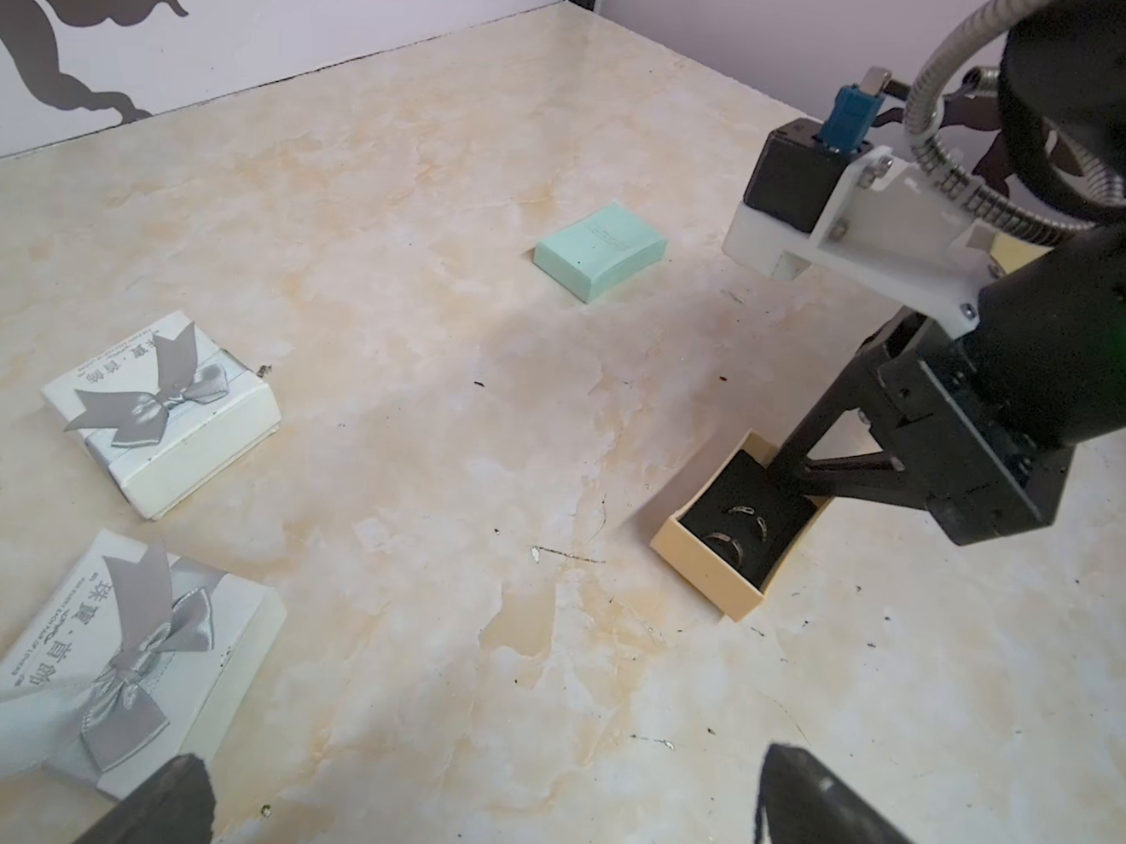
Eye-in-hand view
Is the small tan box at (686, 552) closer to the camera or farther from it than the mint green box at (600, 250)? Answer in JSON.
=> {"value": "closer"}
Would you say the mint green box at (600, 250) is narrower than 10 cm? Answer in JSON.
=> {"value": true}
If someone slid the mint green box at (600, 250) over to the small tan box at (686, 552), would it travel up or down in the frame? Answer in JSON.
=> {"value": "down"}
